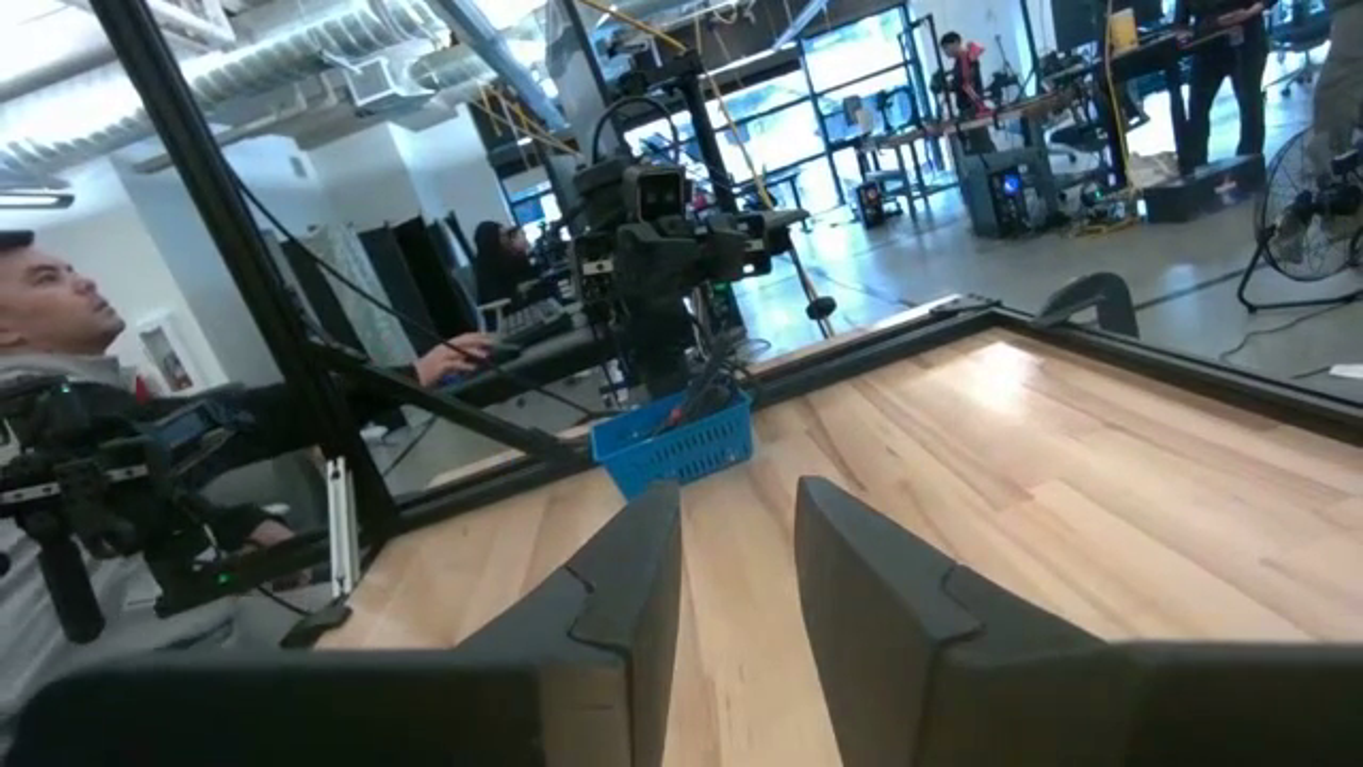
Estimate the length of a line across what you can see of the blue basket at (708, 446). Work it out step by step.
Physical size ~ 13.9 cm
Opposite edges: (605, 464), (750, 415)
Apparent size = sqrt((750 - 605)**2 + (464 - 415)**2) = 153 px
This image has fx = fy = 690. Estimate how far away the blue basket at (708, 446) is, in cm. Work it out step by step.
Distance = focal length * physical size / apparent size = 690 * 13.9 / 153 = 62.7 cm
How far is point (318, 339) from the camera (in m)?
0.725
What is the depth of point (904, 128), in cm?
493.0
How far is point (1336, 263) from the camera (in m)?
2.456
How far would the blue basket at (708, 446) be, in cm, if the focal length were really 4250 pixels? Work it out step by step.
Distance = focal length * physical size / apparent size = 4250 * 13.9 / 153 = 386.1 cm
